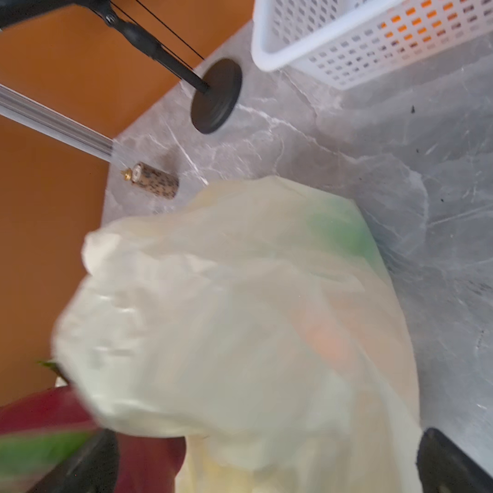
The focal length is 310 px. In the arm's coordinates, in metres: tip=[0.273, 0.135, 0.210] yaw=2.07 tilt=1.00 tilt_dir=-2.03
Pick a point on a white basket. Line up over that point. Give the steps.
White basket: at (299, 26)
Going straight down, the gripper lands at: (436, 395)
Offset right in the image: about -0.061 m
Offset up in the image: about 0.337 m
Image right, in the arm's axes = (cos(yaw), sin(yaw)) = (cos(2.07), sin(2.07)) = (-0.479, 0.878)
Image up, in the arm's axes = (-sin(yaw), cos(yaw)) = (-0.878, -0.479)
Move = offset right * image right + offset up * image up = -0.061 * (-0.479, 0.878) + 0.337 * (-0.878, -0.479) = (-0.267, -0.215) m
Goal = tip + move = (0.273, 0.135) + (-0.267, -0.215) = (0.006, -0.080) m
Distance to move = sqrt((-0.267)^2 + (-0.215)^2) = 0.343 m
Already lined up (within 0.02 m)? 0.343 >= 0.02, so no
